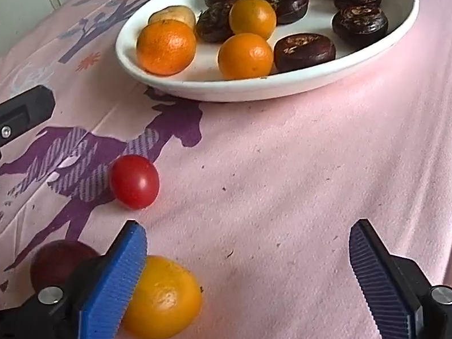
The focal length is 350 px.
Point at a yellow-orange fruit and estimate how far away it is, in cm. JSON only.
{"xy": [164, 298], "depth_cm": 12.1}
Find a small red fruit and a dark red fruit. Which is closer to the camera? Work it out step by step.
Small red fruit: at (135, 180), depth: about 17.8 cm
Dark red fruit: at (57, 260), depth: about 12.9 cm
Comparison: 12.9 < 17.8
Closer: dark red fruit
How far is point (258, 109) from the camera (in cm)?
22.7
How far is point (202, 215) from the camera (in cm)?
17.8
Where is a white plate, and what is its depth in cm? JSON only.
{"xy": [275, 88], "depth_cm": 19.3}
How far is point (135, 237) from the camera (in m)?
0.107
